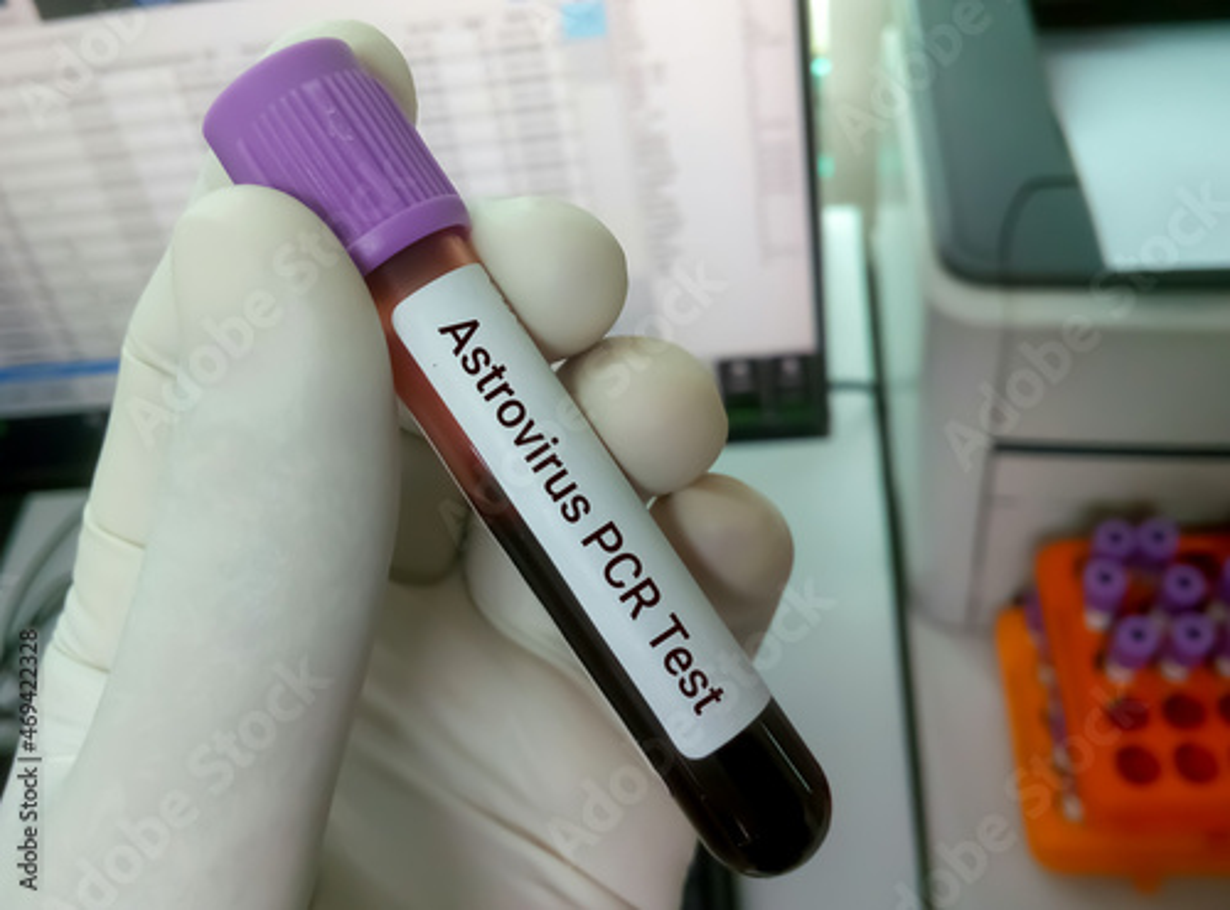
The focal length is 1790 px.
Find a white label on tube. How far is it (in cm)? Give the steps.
Location: (581, 512)
Opposite edges: (429, 286), (734, 734)
Span in the image = sqrt((734 - 429)^2 + (734 - 286)^2) = 542 px
True span: about 4.6 cm
Distance = focal length * true span / span in the image = 1790 * 4.6 / 542 = 15.2 cm
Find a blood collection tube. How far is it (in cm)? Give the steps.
Location: (530, 453)
Opposite edges: (271, 55), (795, 859)
Span in the image = sqrt((795 - 271)^2 + (859 - 55)^2) = 960 px
True span: about 8.1 cm
Distance = focal length * true span / span in the image = 1790 * 8.1 / 960 = 15.1 cm
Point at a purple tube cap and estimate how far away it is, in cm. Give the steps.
Location: (333, 148)
Opposite edges: (239, 77), (441, 229)
Span in the image = sqrt((441 - 239)^2 + (229 - 77)^2) = 253 px
True span: about 2.1 cm
Distance = focal length * true span / span in the image = 1790 * 2.1 / 253 = 14.9 cm
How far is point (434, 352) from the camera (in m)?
0.149
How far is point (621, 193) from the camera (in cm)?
22.0
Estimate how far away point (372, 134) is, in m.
0.148
